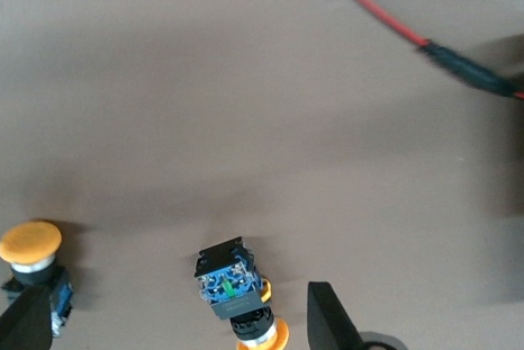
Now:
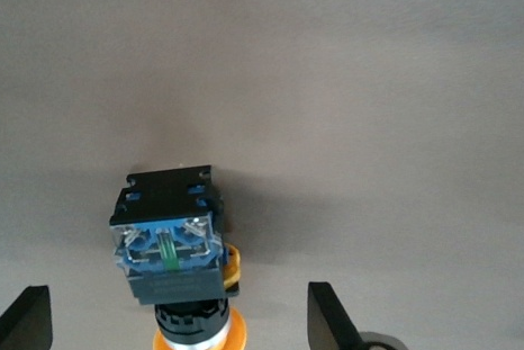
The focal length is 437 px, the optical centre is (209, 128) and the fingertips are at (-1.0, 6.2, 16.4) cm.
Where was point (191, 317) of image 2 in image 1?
[250, 322]
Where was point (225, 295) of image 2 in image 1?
[264, 305]
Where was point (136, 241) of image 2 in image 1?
[210, 283]
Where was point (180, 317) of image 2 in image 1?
[244, 324]
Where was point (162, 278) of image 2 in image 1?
[228, 301]
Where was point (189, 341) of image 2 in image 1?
[252, 337]
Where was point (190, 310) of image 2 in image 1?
[248, 318]
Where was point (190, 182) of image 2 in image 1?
[231, 247]
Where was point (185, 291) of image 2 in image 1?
[241, 307]
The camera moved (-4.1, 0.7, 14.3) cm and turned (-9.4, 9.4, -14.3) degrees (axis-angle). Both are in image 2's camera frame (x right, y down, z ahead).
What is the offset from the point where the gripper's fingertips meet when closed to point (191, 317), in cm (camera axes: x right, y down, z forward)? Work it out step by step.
In image 1: (250, 322)
Lens distortion: small
Without the rotation = (250, 322) rotated by (9.4, -9.4, 14.3) degrees = (140, 238)
Parallax in y = 238 - 317 = -79 px
Pixels from centre = 238 - 128 = 110 px
Depth = (focal length * move down - pixels from centre * move ahead) / parallax = (437 * 0.7 - 110 * 14.3) / (-79) = (305.9 - 1573) / (-79) = -1267.1 / (-79) = 16.0 cm
Right of the camera = (x - centre x) * depth / focal length = (191 - 209) * 16.0 / 437 = -0.7 cm
Down from the camera = (y - centre y) * depth / focal length = (317 - 128) * 16.0 / 437 = 6.9 cm
Offset = (right, down, depth) - fingertips = (-0.7, 6.9, 16.0) - (-1.0, 6.2, 16.4) = (0.3, 0.7, -0.4) cm
Would closing now pinch that exact spot? yes
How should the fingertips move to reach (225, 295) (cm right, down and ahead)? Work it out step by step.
In image 1: (264, 305)
Lens distortion: small
Without the rotation = (264, 305) rotated by (9.4, -9.4, 14.3) degrees = (157, 226)
Parallax in y = 226 - 295 = -69 px
Pixels from centre = 226 - 128 = 98 px
Depth = (focal length * move down - pixels from centre * move ahead) / parallax = (437 * 0.7 - 98 * 14.3) / (-69) = (305.9 - 1401.4) / (-69) = -1095.5 / (-69) = 15.9 cm
Right of the camera = (x - centre x) * depth / focal length = (225 - 209) * 15.9 / 437 = 0.6 cm
Down from the camera = (y - centre y) * depth / focal length = (295 - 128) * 15.9 / 437 = 6.1 cm
Offset = (right, down, depth) - fingertips = (0.6, 6.1, 15.9) - (-1.0, 6.2, 16.4) = (1.6, -0.1, -0.5) cm
Would closing now pinch that exact spot? yes
